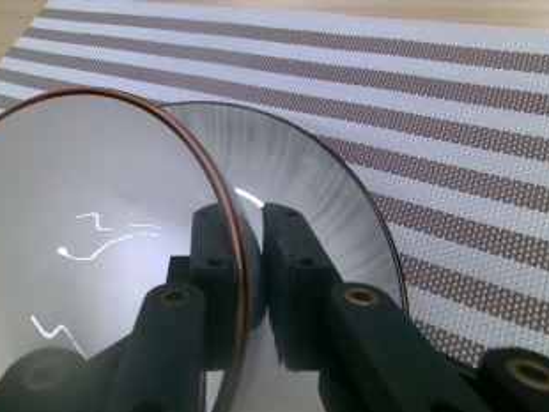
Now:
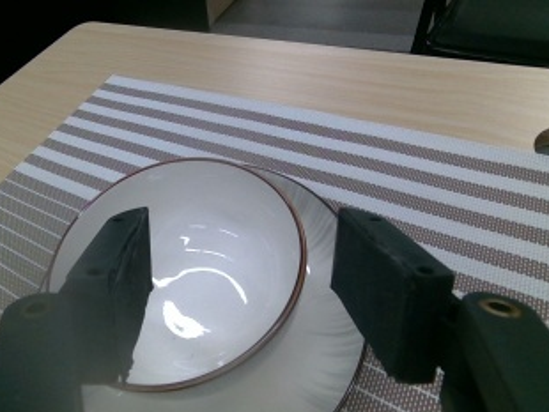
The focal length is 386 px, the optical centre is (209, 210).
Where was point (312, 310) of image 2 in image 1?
hidden
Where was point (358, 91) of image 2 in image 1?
out of view
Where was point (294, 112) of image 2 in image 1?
[285, 17]
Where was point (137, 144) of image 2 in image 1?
[83, 85]
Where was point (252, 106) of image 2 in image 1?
[228, 16]
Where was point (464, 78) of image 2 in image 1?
out of view
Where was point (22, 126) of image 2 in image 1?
out of view
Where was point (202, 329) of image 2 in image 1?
hidden
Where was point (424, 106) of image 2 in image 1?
out of view
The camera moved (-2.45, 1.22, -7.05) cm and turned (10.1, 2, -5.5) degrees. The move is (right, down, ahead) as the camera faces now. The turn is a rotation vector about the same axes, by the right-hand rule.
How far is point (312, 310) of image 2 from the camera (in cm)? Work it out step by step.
Same point in image 1: hidden, so can't triangulate
Depth by eye: about 20.6 cm
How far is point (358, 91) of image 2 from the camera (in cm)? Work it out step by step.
Same point in image 1: out of view, so can't triangulate
Depth by eye: about 32.1 cm
